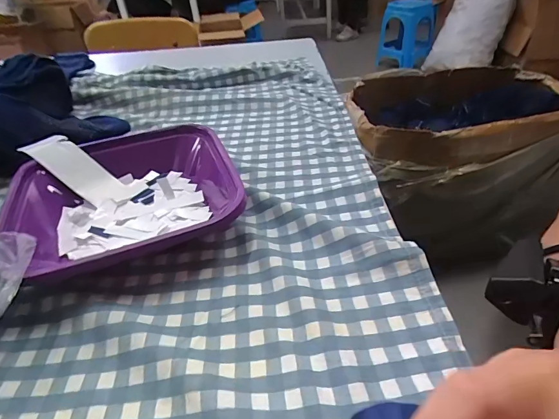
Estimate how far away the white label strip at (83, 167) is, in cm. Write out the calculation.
Endpoints: (33, 143), (128, 199)
Real size ≈ 10.7 cm
Apparent size = sqrt((128 - 33)^2 + (199 - 143)^2) = 110 px
Focal length ≈ 370 px
Depth = focal length * real size / apparent size = 370 * 10.7 / 110 = 36.0 cm
